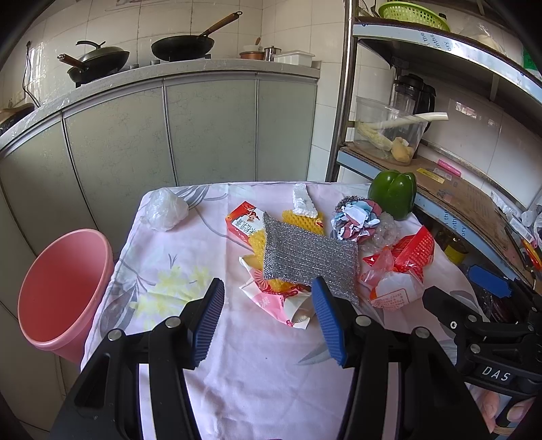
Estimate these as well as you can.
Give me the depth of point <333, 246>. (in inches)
approx. 8.9 inches

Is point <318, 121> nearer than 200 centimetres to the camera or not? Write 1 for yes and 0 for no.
1

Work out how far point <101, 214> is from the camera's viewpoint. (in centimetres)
approx. 62.9 centimetres

